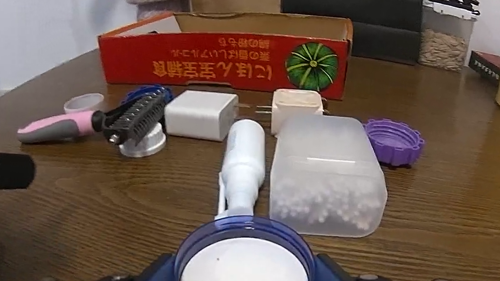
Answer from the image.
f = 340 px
**If a detector's box slid from the white charger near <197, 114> onto the purple cap near <397, 142> by mistake, did it slide left or right?**
Right

**Seen from the camera, is the motion left or right when the hand shifts sideways from where the white charger is to where the purple cap near <397, 142> is?**
Right

**Comparing closeness to the camera, which of these claims is accurate: the purple cap near <397, 142> is nearer or the blue-rimmed lid is nearer?**
The blue-rimmed lid is nearer

**Pushing a blind up over this picture from the bottom, which disappears first: the white charger or the blue-rimmed lid?**
The blue-rimmed lid

